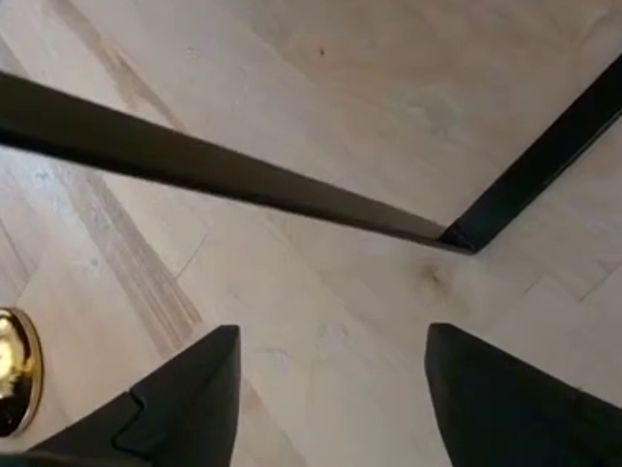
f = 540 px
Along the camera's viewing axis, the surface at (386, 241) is 16.7cm out.
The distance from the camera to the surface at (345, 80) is 18.1cm.
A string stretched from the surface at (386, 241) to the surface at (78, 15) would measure 21.0cm.
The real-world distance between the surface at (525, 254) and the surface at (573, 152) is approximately 2.9cm.
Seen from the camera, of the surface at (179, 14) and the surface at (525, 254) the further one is the surface at (179, 14).
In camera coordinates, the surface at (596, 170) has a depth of 13.8cm.
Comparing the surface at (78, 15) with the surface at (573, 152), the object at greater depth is the surface at (78, 15).
